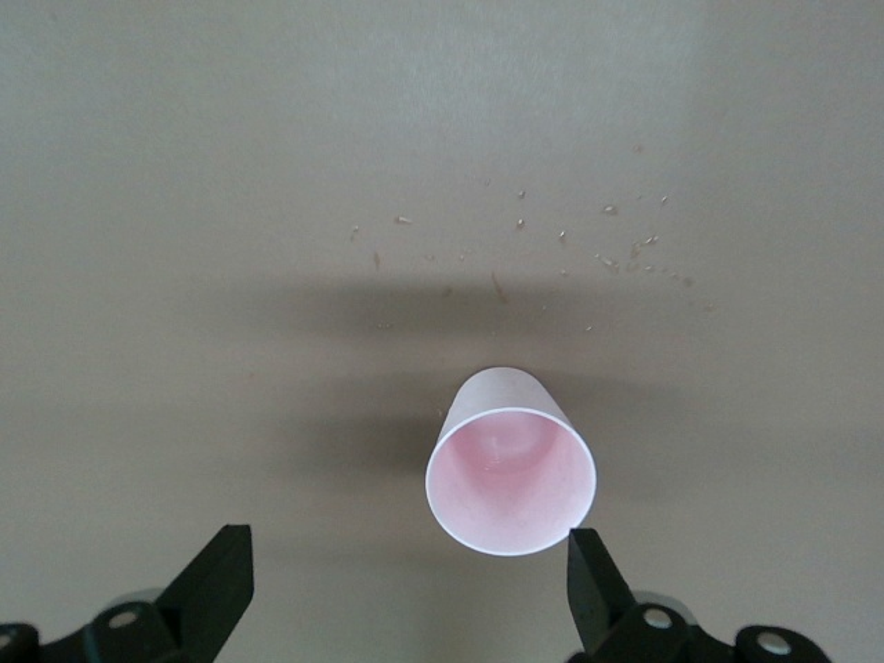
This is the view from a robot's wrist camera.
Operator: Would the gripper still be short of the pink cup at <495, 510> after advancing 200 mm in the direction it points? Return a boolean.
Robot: false
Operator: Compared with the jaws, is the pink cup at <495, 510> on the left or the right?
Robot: Looks like right.
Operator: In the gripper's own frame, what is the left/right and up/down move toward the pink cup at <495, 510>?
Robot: You'd move 35 mm to the right and 37 mm down.
